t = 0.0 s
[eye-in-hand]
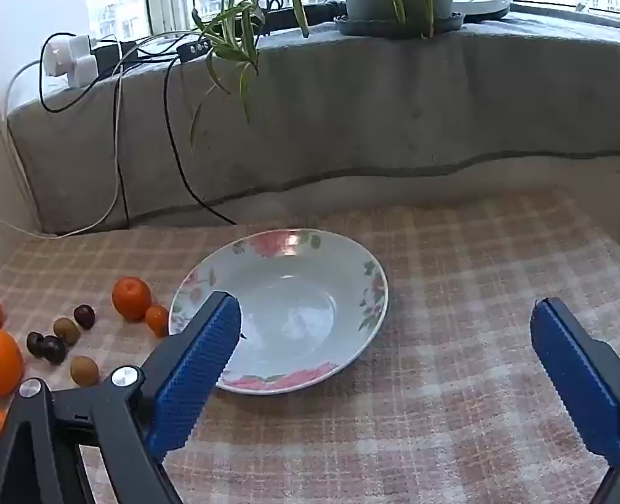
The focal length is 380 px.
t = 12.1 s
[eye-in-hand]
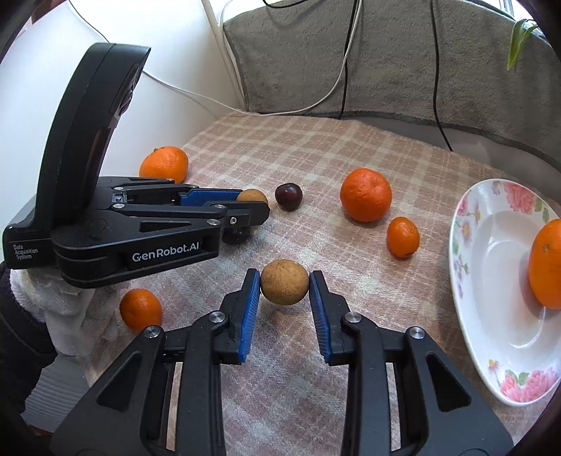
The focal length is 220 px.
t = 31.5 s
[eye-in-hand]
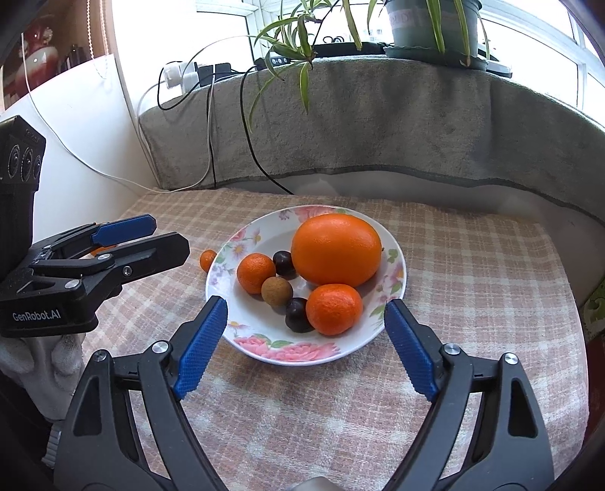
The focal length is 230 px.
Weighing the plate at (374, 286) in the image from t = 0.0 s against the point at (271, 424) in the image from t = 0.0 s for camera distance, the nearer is the point at (271, 424) in the image from t = 0.0 s.
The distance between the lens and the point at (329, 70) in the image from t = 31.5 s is 23.4 centimetres.
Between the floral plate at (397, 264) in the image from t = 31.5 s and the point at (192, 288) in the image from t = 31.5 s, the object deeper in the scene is the point at (192, 288) in the image from t = 31.5 s.
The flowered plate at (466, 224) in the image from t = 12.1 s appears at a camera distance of 10.7 centimetres.
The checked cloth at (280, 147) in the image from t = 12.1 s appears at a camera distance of 26.0 centimetres.
